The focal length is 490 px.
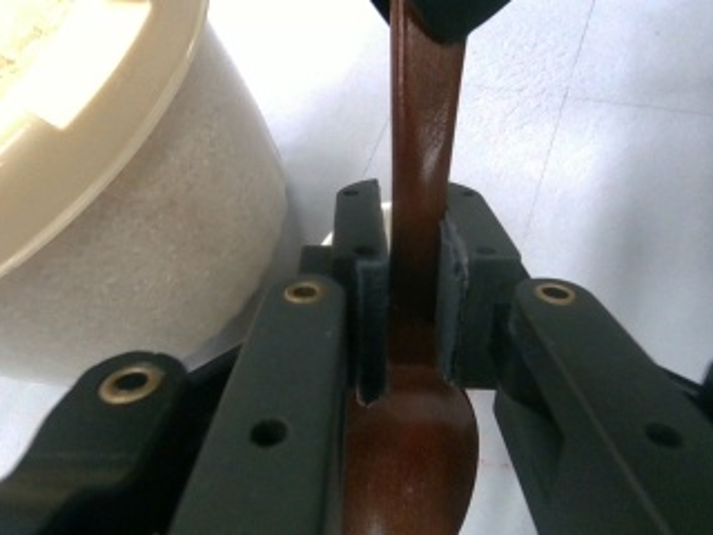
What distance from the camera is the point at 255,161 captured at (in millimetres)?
205

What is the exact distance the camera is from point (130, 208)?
0.488ft

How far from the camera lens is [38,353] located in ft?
0.55

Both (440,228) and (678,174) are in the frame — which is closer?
(440,228)

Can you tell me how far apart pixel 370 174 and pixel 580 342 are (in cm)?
20.8

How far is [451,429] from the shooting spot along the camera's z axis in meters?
0.10

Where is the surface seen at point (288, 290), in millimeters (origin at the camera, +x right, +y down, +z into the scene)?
(-12, 4, 84)

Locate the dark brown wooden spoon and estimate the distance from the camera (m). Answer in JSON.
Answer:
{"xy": [422, 235], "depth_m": 0.106}

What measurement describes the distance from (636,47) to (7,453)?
1.300 ft

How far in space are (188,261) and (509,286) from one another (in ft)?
0.43

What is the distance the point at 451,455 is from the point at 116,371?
0.07 metres

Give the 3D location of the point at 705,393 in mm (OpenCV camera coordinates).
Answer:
(48, 17, 64)

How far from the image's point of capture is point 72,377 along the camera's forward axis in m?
0.19

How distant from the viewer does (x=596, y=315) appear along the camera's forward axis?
2.96 inches

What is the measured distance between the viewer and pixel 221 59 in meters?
0.19

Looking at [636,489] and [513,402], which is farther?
[513,402]

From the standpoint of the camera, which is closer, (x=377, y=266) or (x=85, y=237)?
(x=377, y=266)

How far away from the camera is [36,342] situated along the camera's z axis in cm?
16.3
